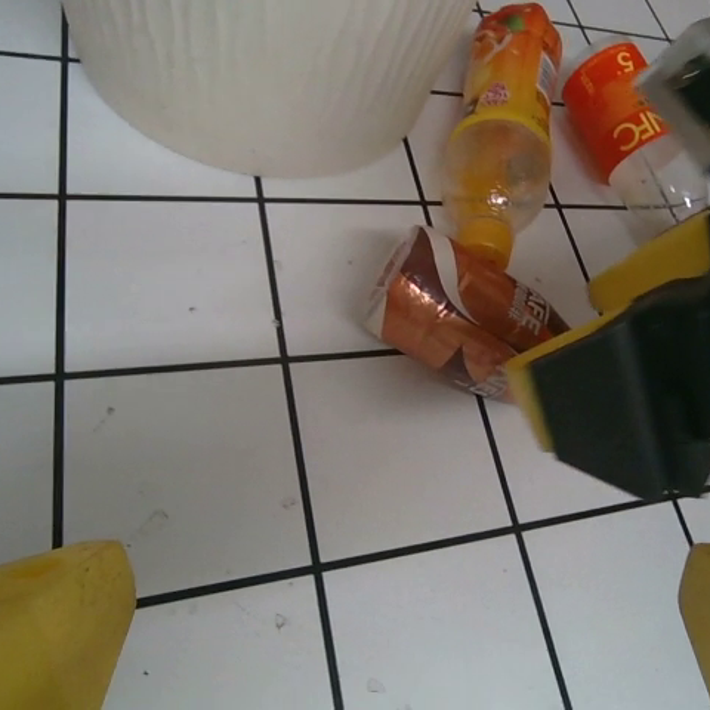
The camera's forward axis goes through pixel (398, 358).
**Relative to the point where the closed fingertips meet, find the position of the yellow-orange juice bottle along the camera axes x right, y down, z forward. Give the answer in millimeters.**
55, -148, 239

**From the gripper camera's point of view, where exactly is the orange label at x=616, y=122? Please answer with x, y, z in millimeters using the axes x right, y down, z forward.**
145, -158, 387

